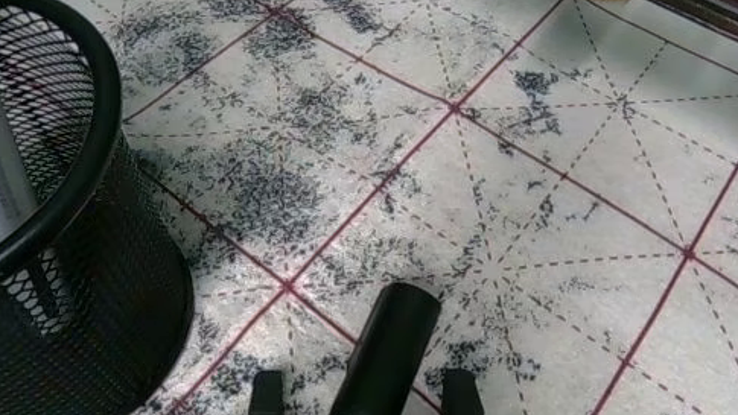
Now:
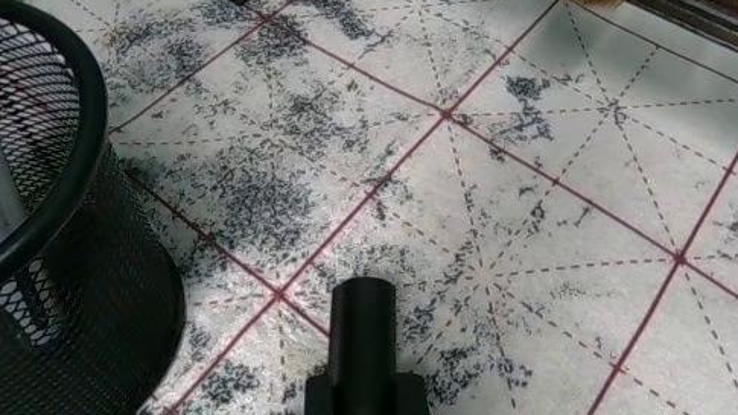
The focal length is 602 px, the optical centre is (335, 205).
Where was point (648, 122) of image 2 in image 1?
[657, 117]
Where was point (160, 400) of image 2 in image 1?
[169, 391]
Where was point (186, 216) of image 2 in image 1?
[194, 208]
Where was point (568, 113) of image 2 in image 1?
[576, 107]
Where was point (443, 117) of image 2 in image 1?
[451, 111]
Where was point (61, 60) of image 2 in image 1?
[74, 48]
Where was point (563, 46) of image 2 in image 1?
[572, 41]
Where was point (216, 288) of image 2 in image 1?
[225, 279]
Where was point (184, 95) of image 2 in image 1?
[192, 87]
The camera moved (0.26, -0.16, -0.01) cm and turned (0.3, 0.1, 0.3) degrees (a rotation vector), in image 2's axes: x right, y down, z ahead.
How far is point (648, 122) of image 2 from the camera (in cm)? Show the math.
In image 1: (657, 117)
Lens distortion: small
Corrected for the turn = (657, 117) rotated by (-0.3, -0.1, -0.3) degrees = (655, 119)
Parallax in x = 655 − 648 = 7 px, too small to triangulate
Estimated depth ≈ 23.9 cm
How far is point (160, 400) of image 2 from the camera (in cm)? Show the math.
In image 1: (169, 391)
Lens distortion: small
Corrected for the turn = (169, 391) rotated by (-0.3, -0.1, -0.3) degrees = (169, 395)
Parallax in x = 169 − 160 = 9 px, too small to triangulate
Estimated depth ≈ 18.0 cm
